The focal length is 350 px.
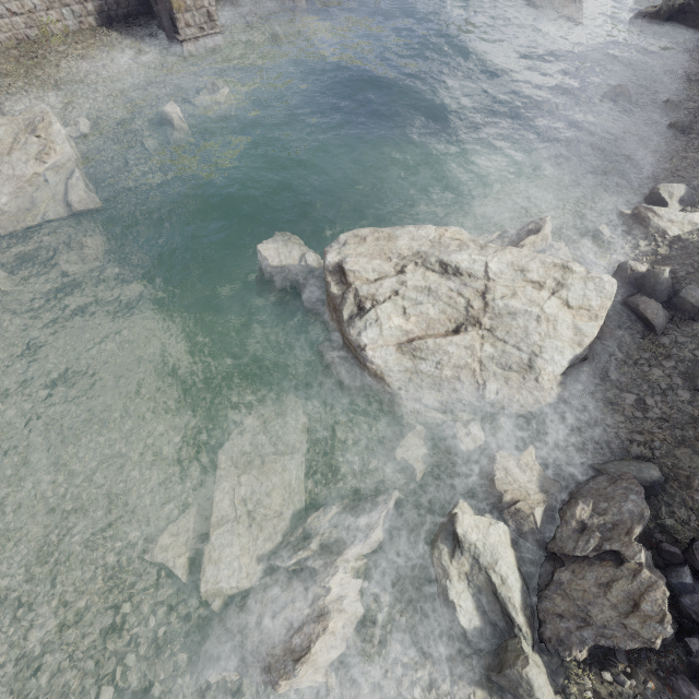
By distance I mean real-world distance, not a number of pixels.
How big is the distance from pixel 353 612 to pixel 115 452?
22.6ft

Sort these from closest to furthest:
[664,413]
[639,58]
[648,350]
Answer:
[664,413], [648,350], [639,58]

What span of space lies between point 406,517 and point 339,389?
3.59 meters

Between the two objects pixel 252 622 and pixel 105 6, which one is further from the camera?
pixel 105 6

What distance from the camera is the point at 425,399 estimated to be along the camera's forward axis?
28.5 feet

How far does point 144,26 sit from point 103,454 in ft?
64.9

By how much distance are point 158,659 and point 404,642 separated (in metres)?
4.80

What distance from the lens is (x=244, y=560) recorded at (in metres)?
7.40

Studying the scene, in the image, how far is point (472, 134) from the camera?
16484mm

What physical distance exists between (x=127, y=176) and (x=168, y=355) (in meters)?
7.87

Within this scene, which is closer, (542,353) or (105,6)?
(542,353)

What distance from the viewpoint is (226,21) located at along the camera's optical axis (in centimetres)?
1798

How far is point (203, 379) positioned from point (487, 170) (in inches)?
558

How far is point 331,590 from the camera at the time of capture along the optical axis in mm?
6551

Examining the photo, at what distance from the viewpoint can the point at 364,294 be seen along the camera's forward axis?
8.05 metres

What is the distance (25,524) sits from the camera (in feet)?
26.3

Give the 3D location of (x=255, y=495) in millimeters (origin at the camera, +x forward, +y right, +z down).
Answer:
(8180, -2211, 3412)

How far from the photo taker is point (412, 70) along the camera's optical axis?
61.0ft

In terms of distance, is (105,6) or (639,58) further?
(639,58)

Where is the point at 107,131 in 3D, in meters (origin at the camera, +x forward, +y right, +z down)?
(13.84, -9.58, -8.63)

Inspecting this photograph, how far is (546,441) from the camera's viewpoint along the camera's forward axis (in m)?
8.09

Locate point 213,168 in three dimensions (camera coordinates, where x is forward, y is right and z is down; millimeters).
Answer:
(13977, -5438, -7229)

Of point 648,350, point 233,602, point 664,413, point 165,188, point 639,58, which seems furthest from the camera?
point 639,58
